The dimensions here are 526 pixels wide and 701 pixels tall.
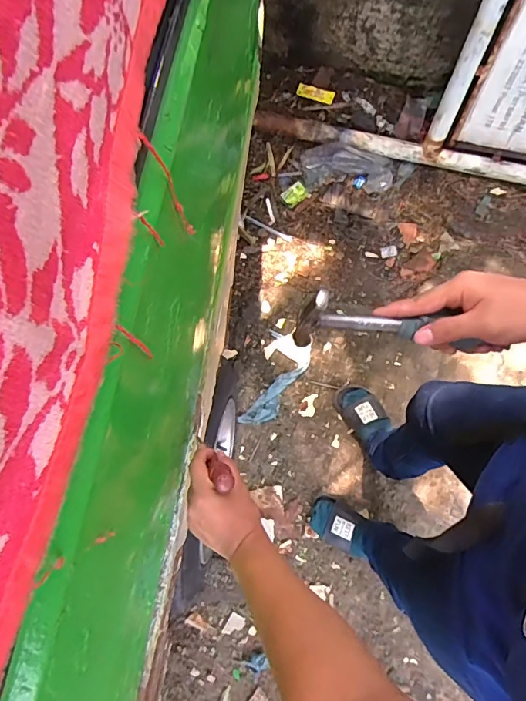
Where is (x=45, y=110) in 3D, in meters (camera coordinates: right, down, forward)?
(-0.130, -0.144, 0.272)

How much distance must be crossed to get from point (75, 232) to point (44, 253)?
39mm

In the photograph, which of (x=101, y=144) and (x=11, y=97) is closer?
(x=11, y=97)

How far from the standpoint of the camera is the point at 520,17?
3.625 ft

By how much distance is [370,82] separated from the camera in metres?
1.507

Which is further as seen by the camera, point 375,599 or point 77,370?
point 375,599

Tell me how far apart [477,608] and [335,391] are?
85.9 centimetres

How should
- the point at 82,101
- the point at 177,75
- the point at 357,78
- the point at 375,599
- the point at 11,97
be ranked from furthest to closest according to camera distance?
the point at 357,78, the point at 375,599, the point at 177,75, the point at 82,101, the point at 11,97

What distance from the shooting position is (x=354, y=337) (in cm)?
133.1

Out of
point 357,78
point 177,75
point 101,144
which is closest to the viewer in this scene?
point 101,144

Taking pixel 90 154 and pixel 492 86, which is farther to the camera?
pixel 492 86

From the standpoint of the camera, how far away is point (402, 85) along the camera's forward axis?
150.0 cm

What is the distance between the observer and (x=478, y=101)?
127.2cm

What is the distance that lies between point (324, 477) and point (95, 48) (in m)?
1.111

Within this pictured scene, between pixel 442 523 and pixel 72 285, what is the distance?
3.855 ft

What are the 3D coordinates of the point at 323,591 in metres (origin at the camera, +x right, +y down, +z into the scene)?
(0.156, 0.621, 1.167)

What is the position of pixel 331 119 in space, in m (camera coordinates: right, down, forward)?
(0.221, -0.748, 1.467)

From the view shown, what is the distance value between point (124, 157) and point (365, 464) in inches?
41.71

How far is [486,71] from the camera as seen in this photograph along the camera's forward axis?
1.211 m

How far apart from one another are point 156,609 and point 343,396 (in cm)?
78.2

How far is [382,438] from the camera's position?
113.1cm

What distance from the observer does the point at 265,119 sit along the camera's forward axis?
4.593 ft

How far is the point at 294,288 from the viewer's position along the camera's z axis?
1.365 metres
